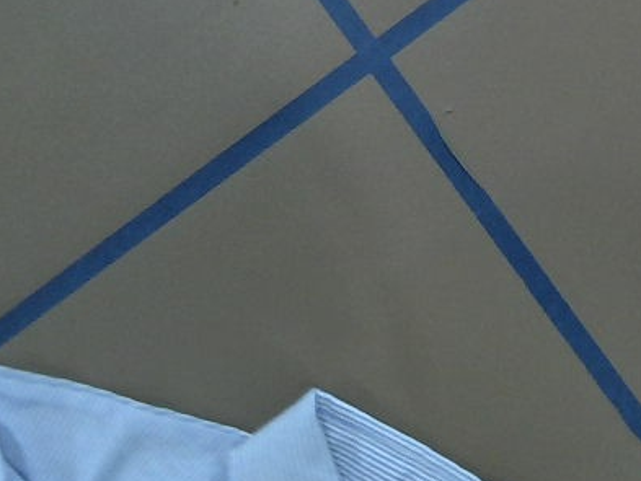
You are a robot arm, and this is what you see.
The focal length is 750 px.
Between pixel <340, 410> and pixel <33, 131>, what's the distance (mm)? Roughly is fine. Return JSON.

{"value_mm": 172}

Between pixel <46, 401> and pixel <170, 74>, what's the distance (mm)? Roughly is fine. Return JSON.

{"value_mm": 143}

Between pixel <296, 4> and pixel <371, 436>, what's the distance (mm)? Roughly is fine. Return JSON.

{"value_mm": 183}

What distance separates pixel <33, 131> from the camera (mm)? Roughly is fine. Return JSON.

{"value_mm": 322}

